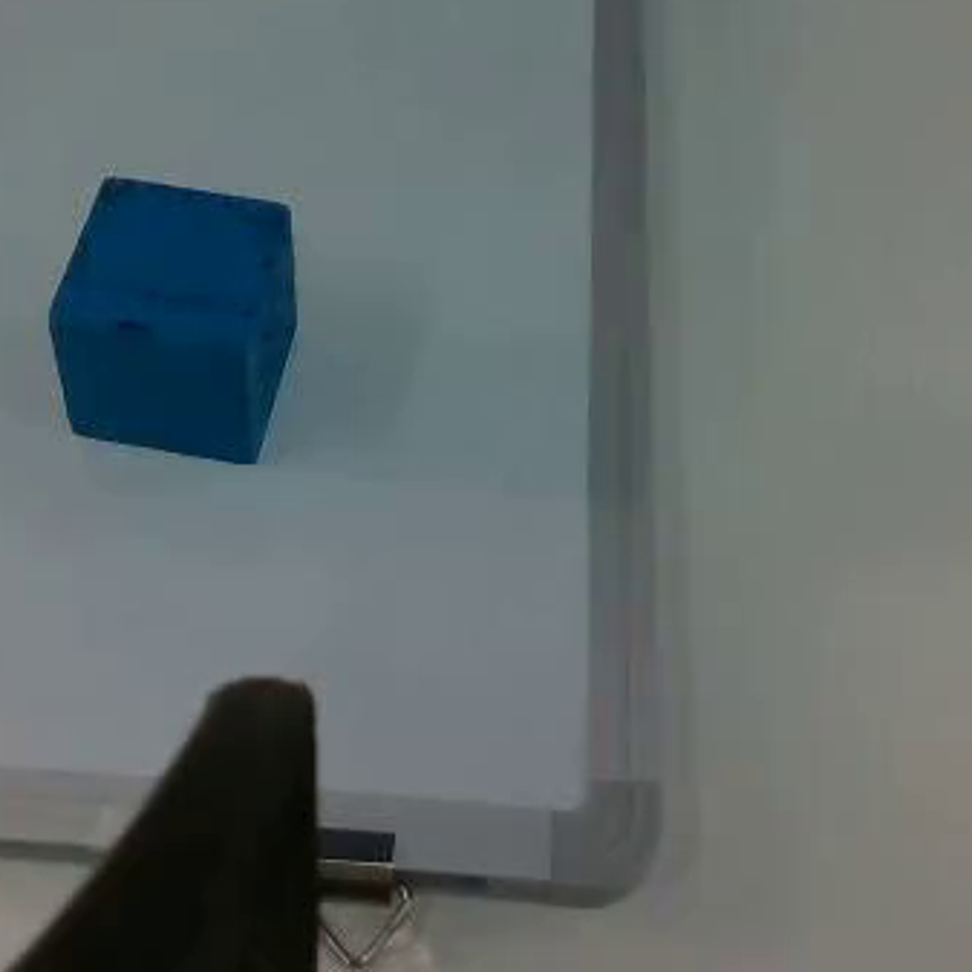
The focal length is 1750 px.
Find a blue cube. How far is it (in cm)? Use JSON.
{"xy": [174, 315], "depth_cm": 42.5}
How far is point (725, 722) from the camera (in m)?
0.42
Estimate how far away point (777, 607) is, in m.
0.44
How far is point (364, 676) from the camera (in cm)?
42.1
